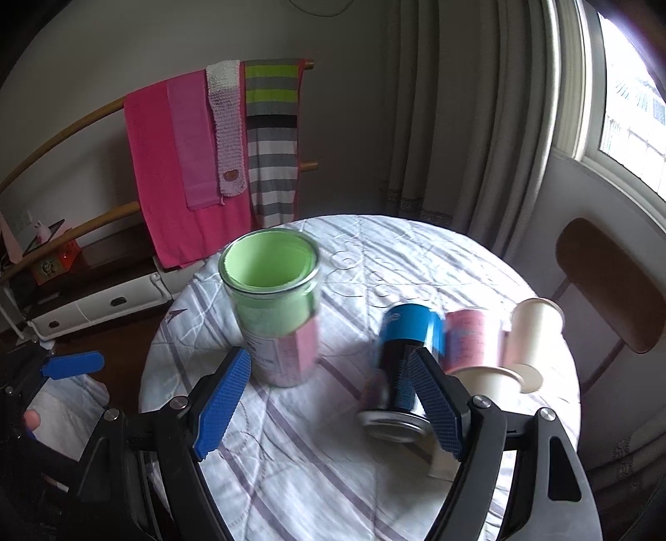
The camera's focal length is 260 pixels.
What distance separates the spot at <209, 464> from the camera?
A) 160 mm
B) 328 mm
C) 669 mm
-> A) 160 mm
What distance separates the spot at <245, 93> from the camera?
A) 463 mm
B) 716 mm
-> B) 716 mm
What distance separates the spot at <161, 166> from the camera?
A) 435 mm
B) 148 mm
C) 748 mm
D) 254 mm
-> C) 748 mm
What distance separates the spot at <282, 448> from the camera?
A) 180 mm
B) 362 mm
-> A) 180 mm
What distance separates the spot at <327, 499> from the camera?
A) 147 mm
B) 88 mm
C) 244 mm
D) 53 mm
-> A) 147 mm
What distance separates the spot at <180, 152> from the camera?
A) 394 mm
B) 206 mm
C) 1442 mm
D) 754 mm
-> D) 754 mm
How far is the spot at <161, 166> away from the spot at <282, 448>?
A) 1013 mm
B) 594 mm
-> A) 1013 mm
